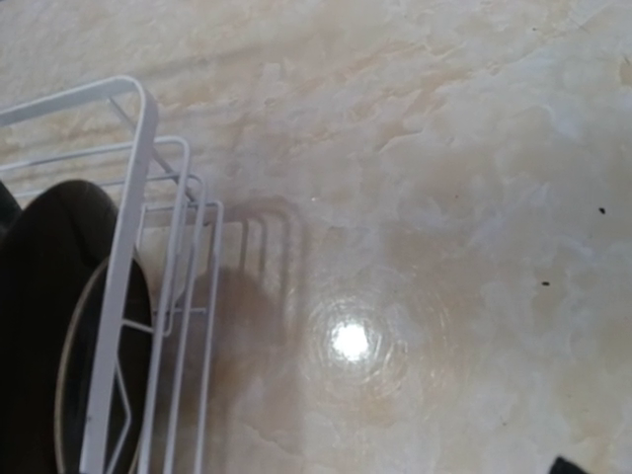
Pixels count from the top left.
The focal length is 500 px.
camera-to-pixel x=433, y=398 distance (centimeters) = 22.7
real distance pixel x=226, y=258 to pixel x=564, y=141 (centimeters) = 19.6
pixel x=244, y=61 vs pixel x=426, y=288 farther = pixel x=244, y=61
pixel x=564, y=141 depth estimate (centimeters) = 24.5
camera range to pixel x=202, y=457 (centimeters) = 25.3
depth at pixel x=248, y=122 (centimeters) = 31.4
range to pixel x=226, y=258 (centimeters) = 28.7
d(pixel x=248, y=122, pixel x=202, y=457) (centimeters) = 20.1
